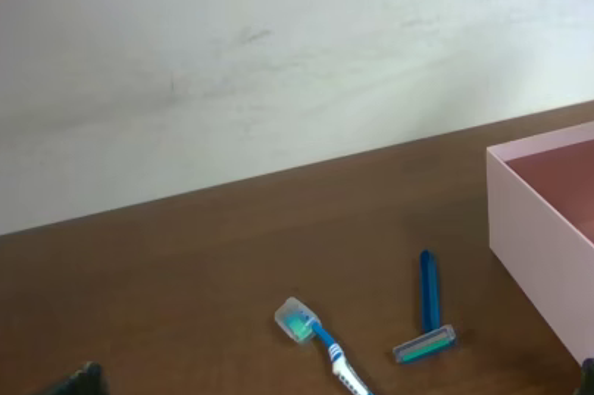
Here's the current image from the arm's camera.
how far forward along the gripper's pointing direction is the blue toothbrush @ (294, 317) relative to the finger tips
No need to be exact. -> 9 in
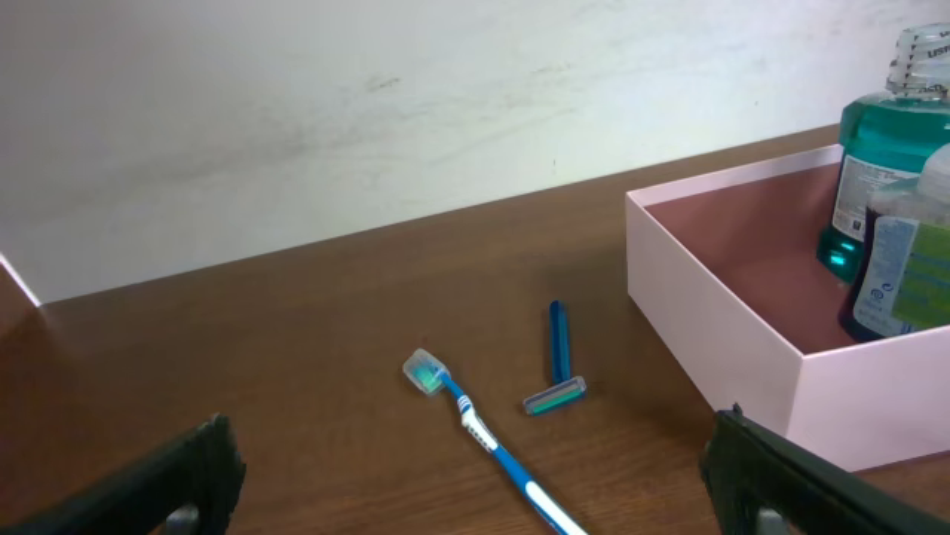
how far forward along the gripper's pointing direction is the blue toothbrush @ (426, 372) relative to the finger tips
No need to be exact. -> 8 in
